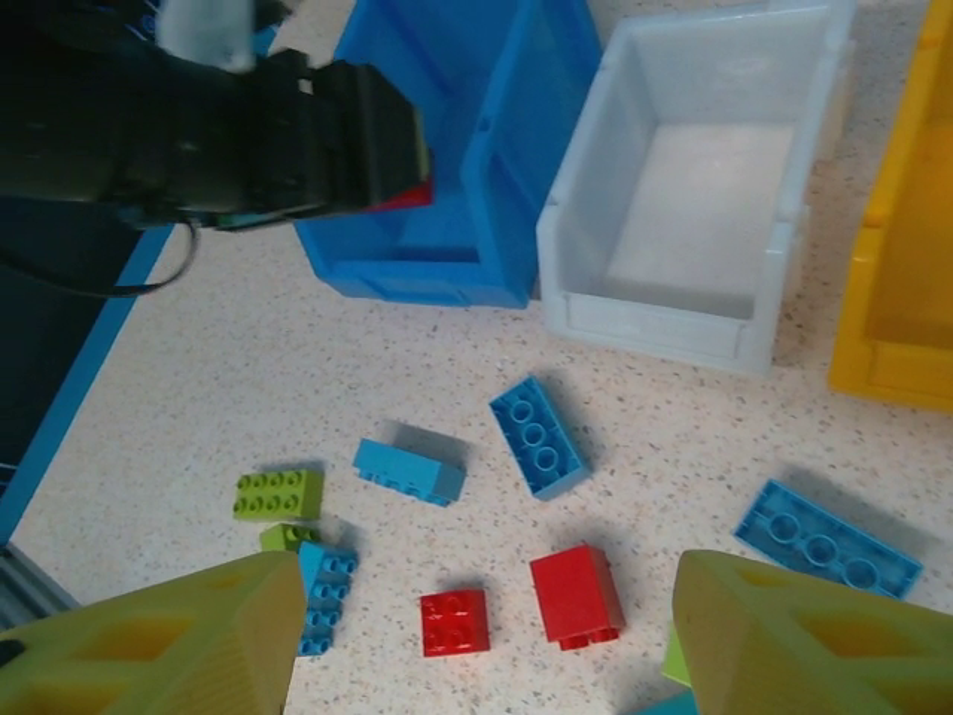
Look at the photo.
Relative to the gripper's fingertips, the more distant of the lime green brick at <273, 495> and the red lego at <581, 607> is the lime green brick.
Between the white bin at <673, 227> and the blue lego at <798, 535>, the object the gripper's fingertips would have to travel farther to reach is the white bin.
